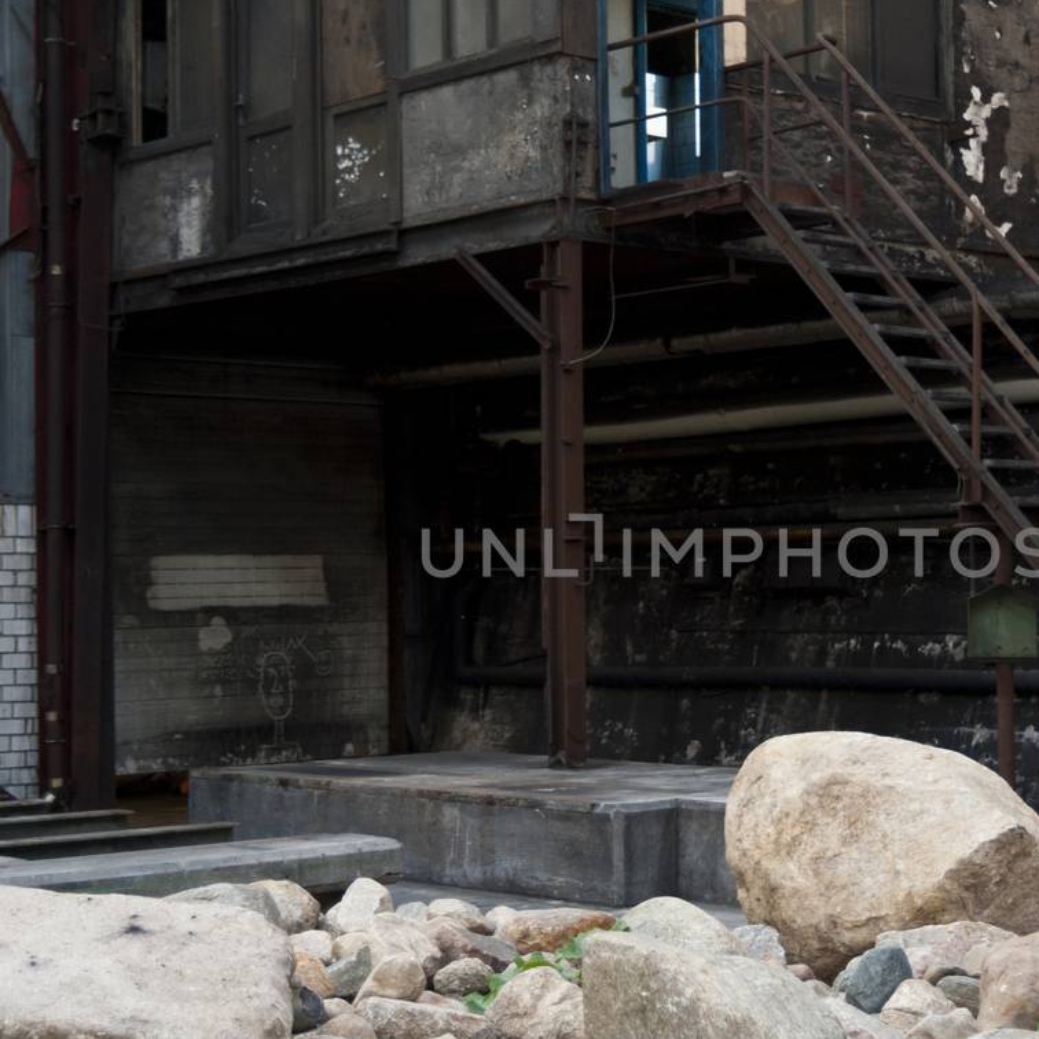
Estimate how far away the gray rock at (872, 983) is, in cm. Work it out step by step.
Endpoints: (903, 948), (848, 1004)
Real span ≈ 25.0 cm
Apparent span = √((903 − 848)² + (1004 − 948)²) = 78 px
Focal length ≈ 2180 px
Depth = focal length × real span / apparent span = 2180 × 25.0 / 78 = 698.7 cm
